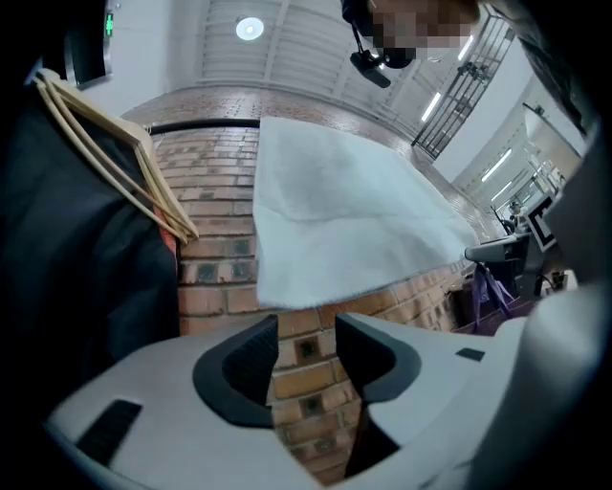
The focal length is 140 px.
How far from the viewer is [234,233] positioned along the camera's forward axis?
331mm

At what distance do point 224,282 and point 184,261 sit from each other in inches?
4.18

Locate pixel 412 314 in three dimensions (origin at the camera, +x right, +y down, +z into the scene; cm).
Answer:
(32.4, 22.5, 34.8)

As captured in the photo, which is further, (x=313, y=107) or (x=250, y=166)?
(x=313, y=107)

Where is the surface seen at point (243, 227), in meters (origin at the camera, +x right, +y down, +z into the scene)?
(-0.156, -0.033, 0.346)

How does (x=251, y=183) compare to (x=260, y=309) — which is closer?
(x=260, y=309)

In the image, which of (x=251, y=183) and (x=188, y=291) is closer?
(x=188, y=291)

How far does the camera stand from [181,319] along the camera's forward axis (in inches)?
7.90

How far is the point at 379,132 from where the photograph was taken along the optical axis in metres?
1.909

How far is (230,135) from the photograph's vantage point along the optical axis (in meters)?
0.588

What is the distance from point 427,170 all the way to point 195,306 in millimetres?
2703

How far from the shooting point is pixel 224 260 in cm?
28.9

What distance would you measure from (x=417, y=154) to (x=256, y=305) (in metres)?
3.527

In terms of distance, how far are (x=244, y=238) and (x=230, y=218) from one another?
0.072m

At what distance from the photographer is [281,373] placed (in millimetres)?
207

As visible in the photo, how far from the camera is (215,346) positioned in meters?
0.055

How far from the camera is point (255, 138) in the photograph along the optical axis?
2.035 ft
